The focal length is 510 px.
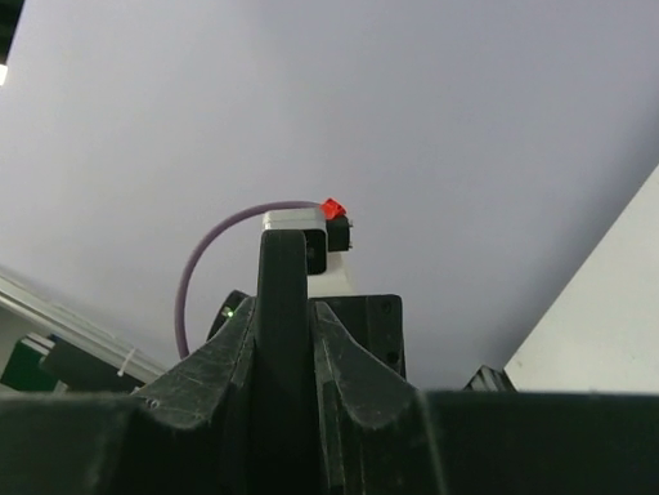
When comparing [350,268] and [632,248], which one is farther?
[350,268]

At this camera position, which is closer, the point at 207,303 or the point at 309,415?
the point at 309,415

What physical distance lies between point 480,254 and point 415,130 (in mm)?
221

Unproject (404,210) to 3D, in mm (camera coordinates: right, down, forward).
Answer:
(116, -57, 797)

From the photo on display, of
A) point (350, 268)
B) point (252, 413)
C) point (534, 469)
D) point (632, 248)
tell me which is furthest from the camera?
point (350, 268)

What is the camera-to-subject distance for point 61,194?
79.9 centimetres

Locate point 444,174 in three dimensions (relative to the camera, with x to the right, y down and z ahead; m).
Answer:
(0.173, -0.110, 0.780)

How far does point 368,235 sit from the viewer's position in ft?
2.652

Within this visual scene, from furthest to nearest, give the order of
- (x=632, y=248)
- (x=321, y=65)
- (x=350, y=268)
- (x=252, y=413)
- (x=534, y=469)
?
1. (x=350, y=268)
2. (x=321, y=65)
3. (x=632, y=248)
4. (x=252, y=413)
5. (x=534, y=469)

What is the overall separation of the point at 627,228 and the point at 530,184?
0.142 m

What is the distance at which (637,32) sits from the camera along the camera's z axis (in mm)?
722

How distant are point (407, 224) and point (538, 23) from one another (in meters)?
0.335

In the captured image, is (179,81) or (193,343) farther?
(193,343)

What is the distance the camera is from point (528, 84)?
74.3cm

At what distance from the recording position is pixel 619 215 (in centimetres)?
76.2

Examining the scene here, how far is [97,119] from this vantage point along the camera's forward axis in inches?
30.15

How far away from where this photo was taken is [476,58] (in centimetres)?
73.4

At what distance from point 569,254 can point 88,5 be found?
2.698 feet

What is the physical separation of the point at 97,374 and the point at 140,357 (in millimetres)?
155

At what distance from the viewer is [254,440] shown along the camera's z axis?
0.093 metres

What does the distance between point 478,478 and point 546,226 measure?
834 millimetres

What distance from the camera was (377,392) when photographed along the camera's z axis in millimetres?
81

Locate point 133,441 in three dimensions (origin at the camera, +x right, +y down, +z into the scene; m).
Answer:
(-0.013, 0.013, 0.033)
